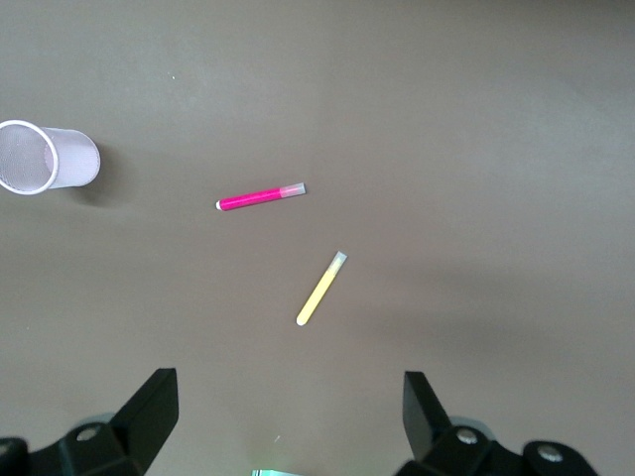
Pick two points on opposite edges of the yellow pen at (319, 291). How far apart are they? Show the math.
True size: about 13.2 cm
Edge pixels: (299, 324), (343, 253)
Apparent size = sqrt((343 - 299)^2 + (324 - 253)^2) = 84 px
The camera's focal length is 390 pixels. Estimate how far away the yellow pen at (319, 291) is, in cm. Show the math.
Distance from the camera = focal length * true size / apparent size = 390 * 13.2 / 84 = 61.3 cm
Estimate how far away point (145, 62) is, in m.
0.541
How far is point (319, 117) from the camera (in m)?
0.549
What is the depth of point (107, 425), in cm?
11.0
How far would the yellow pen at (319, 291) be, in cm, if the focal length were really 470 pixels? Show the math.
Distance from the camera = focal length * true size / apparent size = 470 * 13.2 / 84 = 73.9 cm
